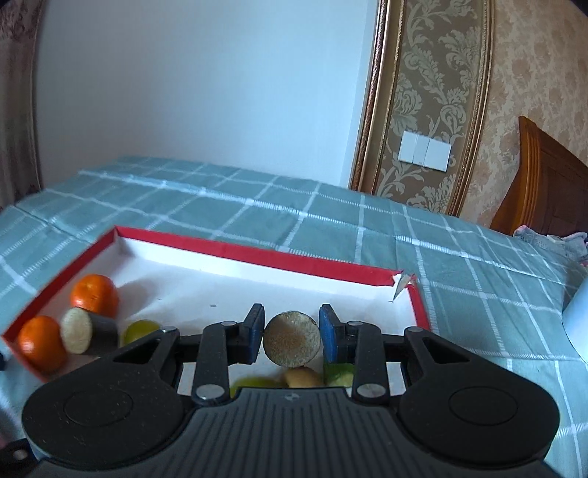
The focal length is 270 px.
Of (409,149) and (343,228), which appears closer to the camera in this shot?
(343,228)

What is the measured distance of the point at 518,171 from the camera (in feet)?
2.364

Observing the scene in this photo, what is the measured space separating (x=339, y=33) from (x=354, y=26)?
5.6 centimetres

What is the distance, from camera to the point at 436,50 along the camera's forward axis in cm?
55.8

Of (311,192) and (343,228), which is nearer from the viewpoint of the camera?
(343,228)

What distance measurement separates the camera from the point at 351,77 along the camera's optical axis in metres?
0.692

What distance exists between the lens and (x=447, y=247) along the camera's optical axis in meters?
0.392

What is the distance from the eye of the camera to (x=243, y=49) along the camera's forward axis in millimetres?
649

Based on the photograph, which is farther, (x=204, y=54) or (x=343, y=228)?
(x=204, y=54)

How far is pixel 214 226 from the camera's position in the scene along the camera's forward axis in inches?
14.28

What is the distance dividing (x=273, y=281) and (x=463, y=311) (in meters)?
0.218

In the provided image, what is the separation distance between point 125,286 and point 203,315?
3.58 inches

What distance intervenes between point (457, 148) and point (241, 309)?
81.9 centimetres

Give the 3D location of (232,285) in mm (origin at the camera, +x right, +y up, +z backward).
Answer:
(-56, -38, -257)

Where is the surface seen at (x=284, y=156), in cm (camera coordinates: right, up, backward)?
(-2.0, 27.3, -81.4)

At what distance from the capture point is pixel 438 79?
0.603m

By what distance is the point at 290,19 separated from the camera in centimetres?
60.0
